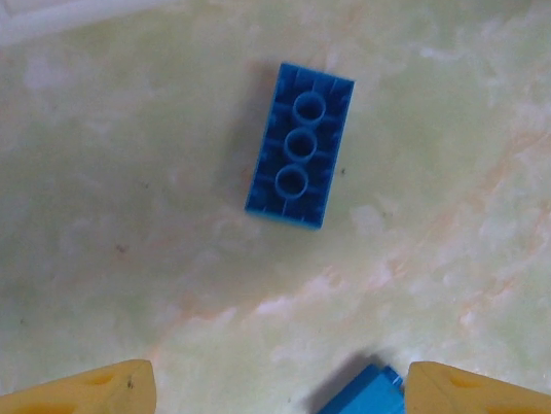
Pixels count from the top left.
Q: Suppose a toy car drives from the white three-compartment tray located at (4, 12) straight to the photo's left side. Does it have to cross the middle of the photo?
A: No
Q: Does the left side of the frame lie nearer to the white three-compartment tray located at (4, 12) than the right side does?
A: Yes
